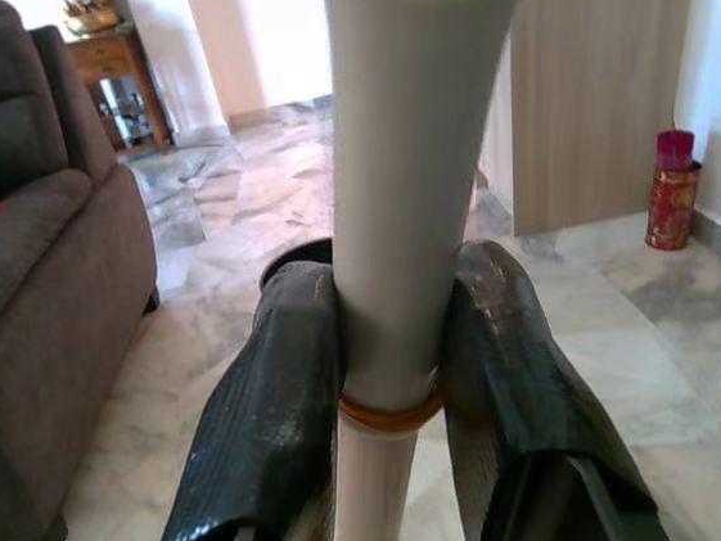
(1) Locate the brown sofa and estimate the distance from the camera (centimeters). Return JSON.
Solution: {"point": [25, 283], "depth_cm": 88.4}
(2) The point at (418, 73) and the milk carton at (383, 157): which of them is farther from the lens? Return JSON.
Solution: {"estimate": null}
